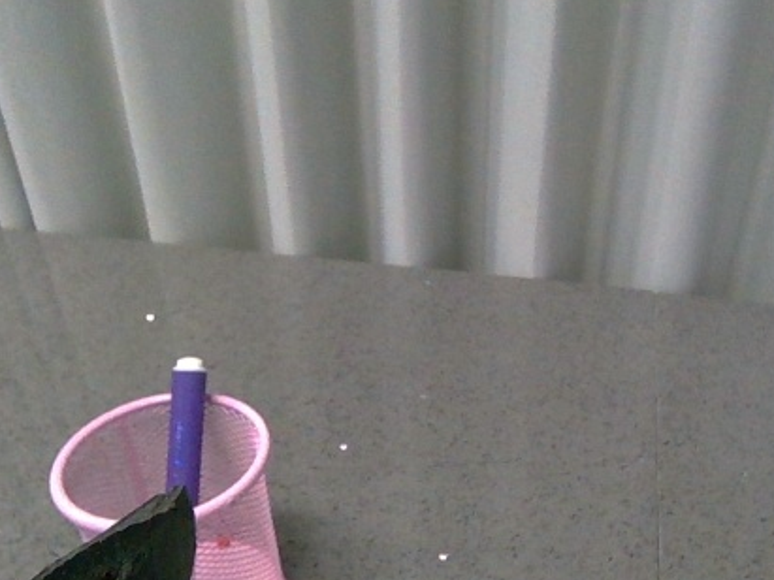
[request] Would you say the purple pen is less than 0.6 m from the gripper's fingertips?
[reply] yes
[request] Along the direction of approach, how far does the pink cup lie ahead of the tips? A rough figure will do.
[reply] 0.19 m
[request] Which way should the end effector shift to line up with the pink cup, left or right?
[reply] left
